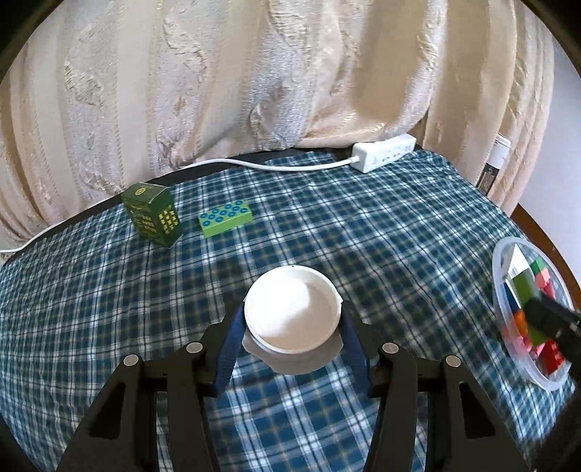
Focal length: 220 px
> Please estimate how far the surface at [433, 206] lies from the surface at [175, 279]. Report lengths in cm. A rough figure will do. Leave out the unit.
35
> Find how much deeper the surface at [336, 171] is than the surface at [416, 235] in this image. Report lengths in cm. A rough figure will do. Leave out the unit.
10
> Estimate depth: the surface at [316, 365]. Report lengths in cm. A rough figure will do. Leave out the unit.
11
> The surface at [175, 279] — depth (cm)? A rough figure will do. Leave out the unit.
20
